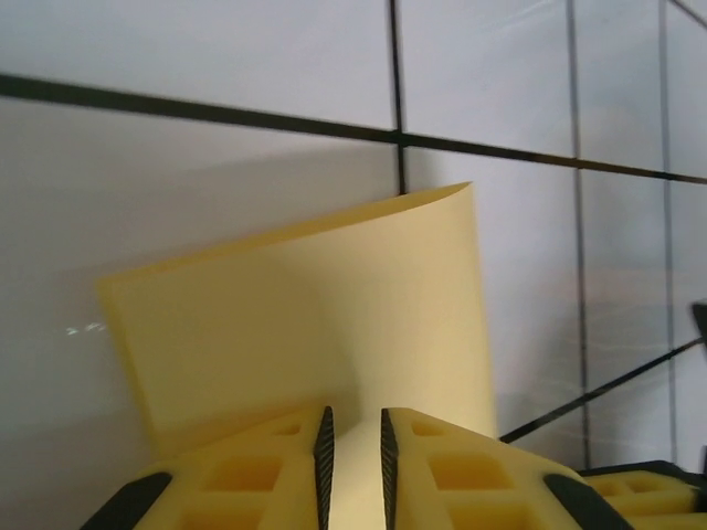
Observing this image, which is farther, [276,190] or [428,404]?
[428,404]

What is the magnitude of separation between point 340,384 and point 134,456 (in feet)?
0.153

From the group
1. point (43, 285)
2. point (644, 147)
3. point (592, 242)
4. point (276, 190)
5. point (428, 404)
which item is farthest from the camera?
point (644, 147)

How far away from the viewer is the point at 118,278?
0.081m

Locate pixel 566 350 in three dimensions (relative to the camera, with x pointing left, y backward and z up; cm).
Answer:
(-8.7, -17.6, -3.4)

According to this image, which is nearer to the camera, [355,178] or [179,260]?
[179,260]

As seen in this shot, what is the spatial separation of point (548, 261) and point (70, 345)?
156mm

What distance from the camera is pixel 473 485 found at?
71 millimetres

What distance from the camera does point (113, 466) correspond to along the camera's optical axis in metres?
0.081

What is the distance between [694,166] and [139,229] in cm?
31.6

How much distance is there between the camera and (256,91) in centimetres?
9.7

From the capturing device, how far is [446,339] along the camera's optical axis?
0.129m

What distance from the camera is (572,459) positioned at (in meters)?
0.180

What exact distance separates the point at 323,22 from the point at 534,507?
0.109 m

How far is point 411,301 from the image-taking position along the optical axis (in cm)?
11.9

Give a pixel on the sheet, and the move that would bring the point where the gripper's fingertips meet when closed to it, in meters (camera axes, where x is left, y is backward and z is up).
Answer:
(331, 310), offset (0.006, -0.011, 0.024)

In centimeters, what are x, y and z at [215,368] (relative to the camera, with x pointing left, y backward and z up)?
(2.8, -9.0, -2.1)

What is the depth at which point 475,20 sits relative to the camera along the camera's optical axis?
142mm
